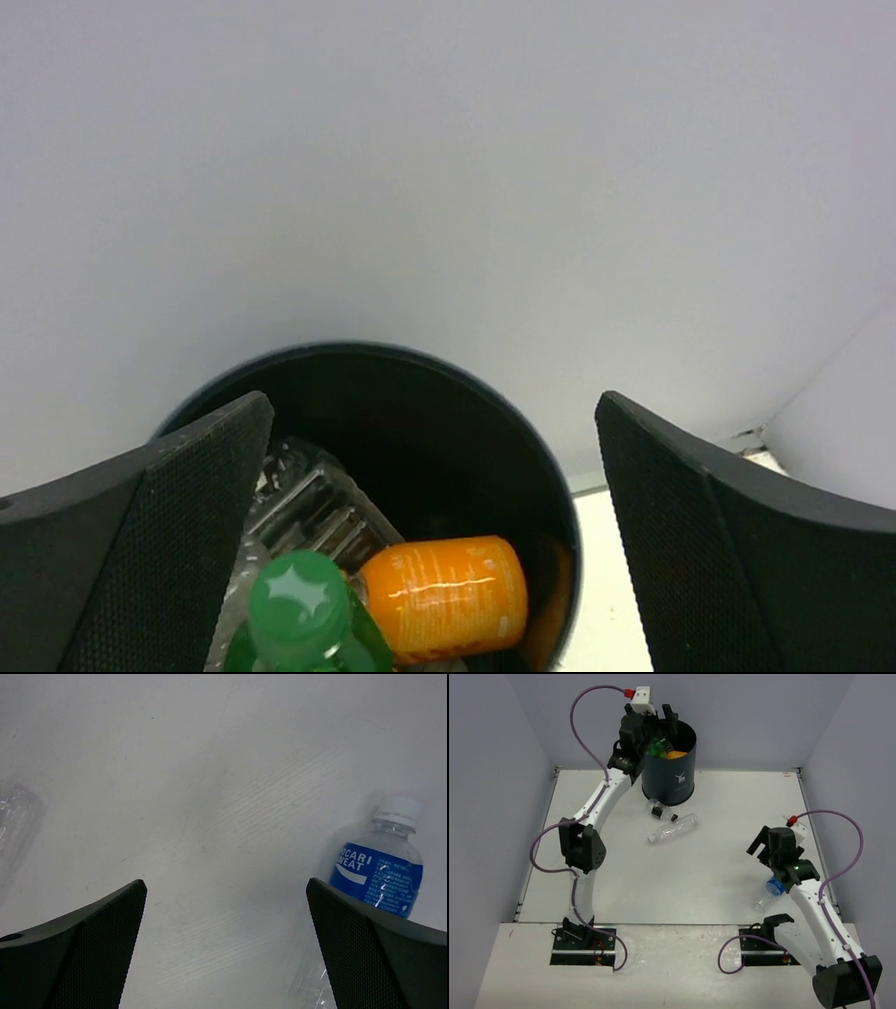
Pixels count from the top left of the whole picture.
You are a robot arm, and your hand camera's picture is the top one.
1. Give me the side offset to the green bottle at (x=298, y=604), measured from the fingertips. (Unit: centimetres)
4.0 cm left
2. Find the distance between the green bottle at (x=298, y=604) and the camera. (Unit: centimetres)
~16.3 cm
3. Report fingertip-to-orange bottle at (x=445, y=595) range. (Unit: centimetres)
~16.4 cm
